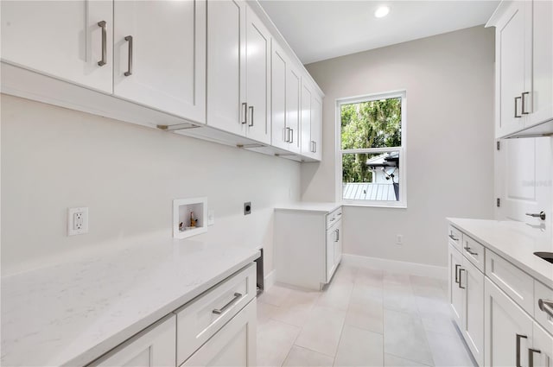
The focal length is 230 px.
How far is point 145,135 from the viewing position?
127 cm

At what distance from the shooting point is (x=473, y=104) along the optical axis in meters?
2.70

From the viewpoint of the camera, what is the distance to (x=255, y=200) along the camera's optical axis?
2.29 m

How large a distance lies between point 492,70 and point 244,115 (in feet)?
9.84

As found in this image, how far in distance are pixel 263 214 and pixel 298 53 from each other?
2.33 metres

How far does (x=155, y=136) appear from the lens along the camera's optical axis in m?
1.33

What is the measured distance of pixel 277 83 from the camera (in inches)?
79.5

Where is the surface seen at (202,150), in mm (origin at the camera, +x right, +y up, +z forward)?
(-533, 237, 1659)

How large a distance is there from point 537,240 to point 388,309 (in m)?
1.26

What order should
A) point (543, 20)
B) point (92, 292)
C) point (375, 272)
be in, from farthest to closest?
point (375, 272) > point (543, 20) > point (92, 292)

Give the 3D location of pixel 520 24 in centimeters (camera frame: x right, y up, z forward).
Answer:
(155, 101, 146)

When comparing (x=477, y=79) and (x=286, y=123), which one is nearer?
(x=286, y=123)

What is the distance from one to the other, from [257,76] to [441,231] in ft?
9.23

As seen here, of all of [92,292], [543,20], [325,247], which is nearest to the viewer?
[92,292]

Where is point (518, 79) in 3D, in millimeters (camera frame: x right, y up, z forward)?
(1564, 672, 1489)

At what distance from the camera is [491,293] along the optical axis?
3.95 feet

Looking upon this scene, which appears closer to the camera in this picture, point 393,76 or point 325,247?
point 325,247

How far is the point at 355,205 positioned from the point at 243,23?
8.42ft

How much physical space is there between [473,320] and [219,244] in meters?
1.65

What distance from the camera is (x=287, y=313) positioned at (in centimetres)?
205

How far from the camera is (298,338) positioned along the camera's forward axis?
1.74m

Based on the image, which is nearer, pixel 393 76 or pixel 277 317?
pixel 277 317

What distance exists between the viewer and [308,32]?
2740 millimetres
